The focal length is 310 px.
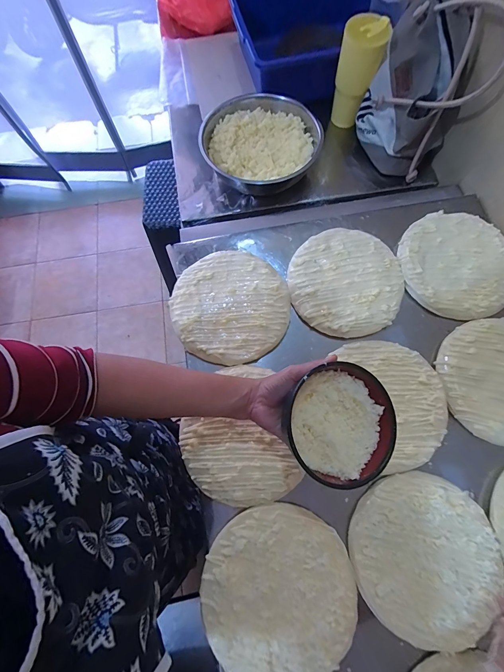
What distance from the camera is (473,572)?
409 mm

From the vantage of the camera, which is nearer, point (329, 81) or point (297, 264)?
point (297, 264)

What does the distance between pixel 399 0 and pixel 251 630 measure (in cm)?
115.3

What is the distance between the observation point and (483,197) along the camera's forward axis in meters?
0.608

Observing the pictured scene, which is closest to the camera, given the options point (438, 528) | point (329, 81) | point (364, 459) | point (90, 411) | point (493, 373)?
point (90, 411)

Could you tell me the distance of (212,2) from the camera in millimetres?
859

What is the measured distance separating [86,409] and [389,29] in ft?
2.828

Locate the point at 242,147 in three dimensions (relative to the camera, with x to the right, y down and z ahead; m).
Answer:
(-0.023, -0.439, 0.719)

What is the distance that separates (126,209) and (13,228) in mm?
618

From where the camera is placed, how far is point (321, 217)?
0.605 metres

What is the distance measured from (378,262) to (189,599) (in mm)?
751

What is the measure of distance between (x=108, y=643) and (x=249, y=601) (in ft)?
0.844

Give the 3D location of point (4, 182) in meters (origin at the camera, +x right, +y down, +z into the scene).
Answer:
(-1.375, -0.849, 1.715)

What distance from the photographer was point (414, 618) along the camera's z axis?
1.281 ft

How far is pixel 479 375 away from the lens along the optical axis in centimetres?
49.0

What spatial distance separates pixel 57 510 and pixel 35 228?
73.51 inches

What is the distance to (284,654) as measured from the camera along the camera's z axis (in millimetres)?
383

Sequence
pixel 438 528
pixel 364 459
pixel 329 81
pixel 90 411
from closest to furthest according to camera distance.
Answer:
pixel 90 411
pixel 364 459
pixel 438 528
pixel 329 81

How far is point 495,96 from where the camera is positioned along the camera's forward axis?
1.786 feet

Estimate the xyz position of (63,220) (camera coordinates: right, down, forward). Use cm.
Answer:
(-103.0, -62.9, 168.8)

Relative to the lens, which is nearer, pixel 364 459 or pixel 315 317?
pixel 364 459

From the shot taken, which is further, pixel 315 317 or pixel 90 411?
pixel 315 317

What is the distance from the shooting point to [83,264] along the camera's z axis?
155.9 cm
